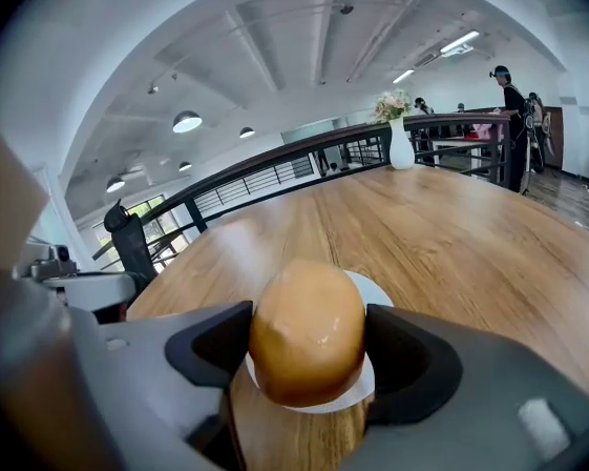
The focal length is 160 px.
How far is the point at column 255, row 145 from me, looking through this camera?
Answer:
About 5.37m.
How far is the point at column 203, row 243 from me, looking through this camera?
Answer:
About 0.52m.
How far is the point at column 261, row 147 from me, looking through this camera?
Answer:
About 5.35m.
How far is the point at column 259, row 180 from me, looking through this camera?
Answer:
About 5.70m.
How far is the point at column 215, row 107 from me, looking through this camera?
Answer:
About 3.90m.
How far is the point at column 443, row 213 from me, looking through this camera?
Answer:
About 0.22m.
